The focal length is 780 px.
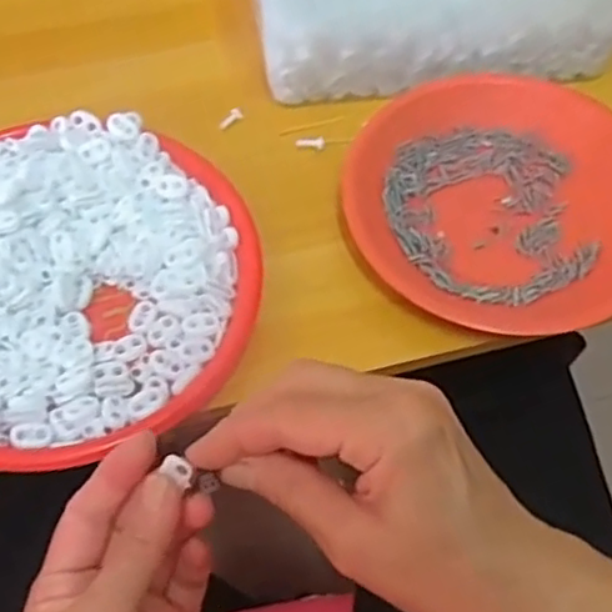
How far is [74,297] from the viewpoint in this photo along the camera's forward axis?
0.46m

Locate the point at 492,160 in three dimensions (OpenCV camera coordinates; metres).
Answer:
(0.124, -0.097, 0.534)

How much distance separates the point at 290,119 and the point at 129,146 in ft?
0.41

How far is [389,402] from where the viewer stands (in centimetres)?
26.9

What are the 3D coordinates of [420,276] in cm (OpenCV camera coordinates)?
(6.9, -1.8, 48.3)

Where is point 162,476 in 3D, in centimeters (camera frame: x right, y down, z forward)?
(-5.6, 6.7, 29.8)

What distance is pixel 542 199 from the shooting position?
0.52 m

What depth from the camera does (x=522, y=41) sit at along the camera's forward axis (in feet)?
1.82

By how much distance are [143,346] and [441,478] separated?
9.25 inches

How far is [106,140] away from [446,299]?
23.4 centimetres

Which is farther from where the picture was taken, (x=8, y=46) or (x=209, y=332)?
(x=8, y=46)

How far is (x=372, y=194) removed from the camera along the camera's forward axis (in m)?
0.50

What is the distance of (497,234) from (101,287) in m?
0.25

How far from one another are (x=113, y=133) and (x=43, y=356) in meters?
0.15

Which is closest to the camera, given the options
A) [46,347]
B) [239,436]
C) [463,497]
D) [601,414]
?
[463,497]

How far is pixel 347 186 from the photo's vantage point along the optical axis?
492mm

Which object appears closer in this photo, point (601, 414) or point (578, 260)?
point (578, 260)

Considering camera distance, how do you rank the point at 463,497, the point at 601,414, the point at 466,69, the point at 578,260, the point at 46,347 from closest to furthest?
the point at 463,497, the point at 46,347, the point at 578,260, the point at 466,69, the point at 601,414

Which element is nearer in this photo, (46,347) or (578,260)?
(46,347)

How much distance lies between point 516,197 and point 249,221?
0.18m

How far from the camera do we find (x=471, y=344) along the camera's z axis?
0.46 metres

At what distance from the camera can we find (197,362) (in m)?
0.44

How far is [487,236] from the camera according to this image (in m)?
0.51
